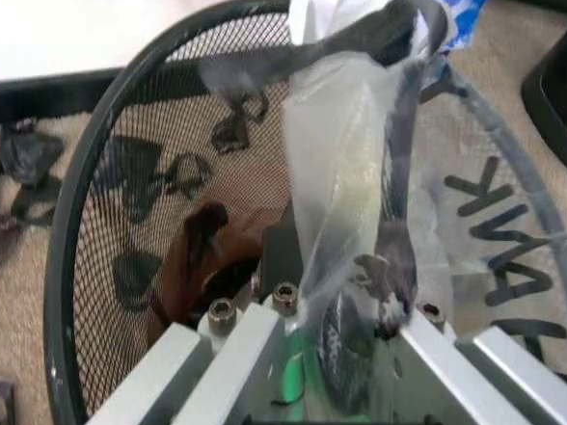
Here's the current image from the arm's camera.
Question: What's the distance to point column 55, row 58 from the camera position?
Answer: 35.6 cm.

Question: Depth estimate for point column 501, row 58, please.
Answer: 70.2 cm.

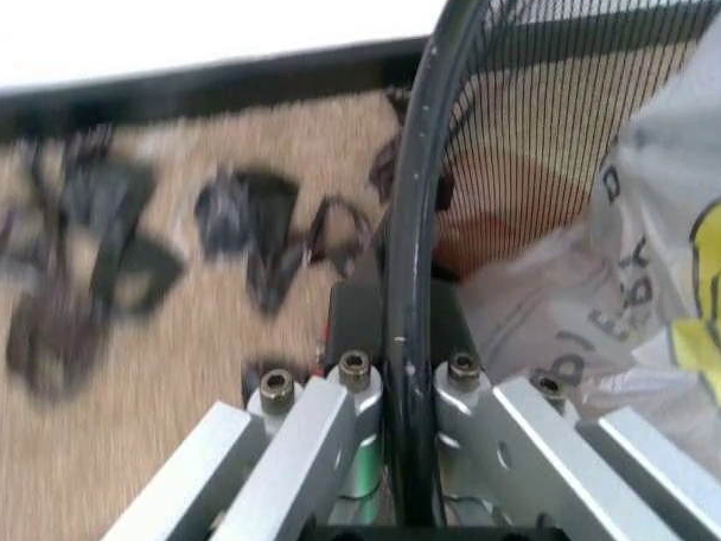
Question: What's the distance to point column 126, row 177 from the camera position?
Answer: 30.8 cm.

Question: Depth estimate for point column 67, row 196, please.
Answer: 29.3 cm.

